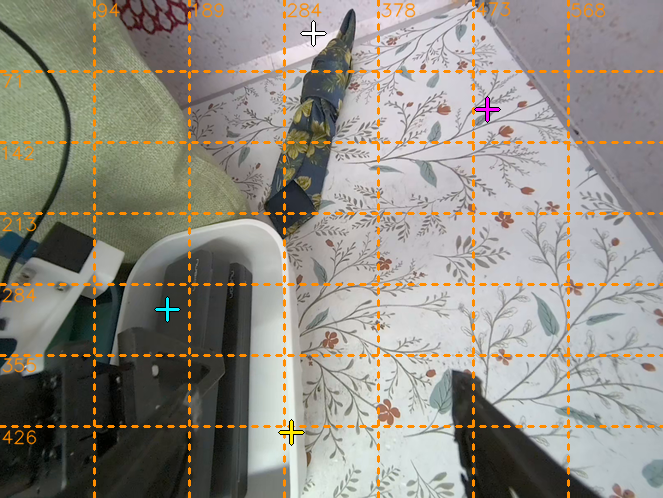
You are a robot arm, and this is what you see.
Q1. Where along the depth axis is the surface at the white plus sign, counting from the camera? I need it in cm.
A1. 44.1 cm.

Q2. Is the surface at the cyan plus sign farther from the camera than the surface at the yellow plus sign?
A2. Yes.

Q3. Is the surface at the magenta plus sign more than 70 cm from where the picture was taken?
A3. No.

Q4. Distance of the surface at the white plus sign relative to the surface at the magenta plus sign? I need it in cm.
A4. 29.4 cm.

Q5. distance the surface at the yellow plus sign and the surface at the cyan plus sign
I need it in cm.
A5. 15.6 cm.

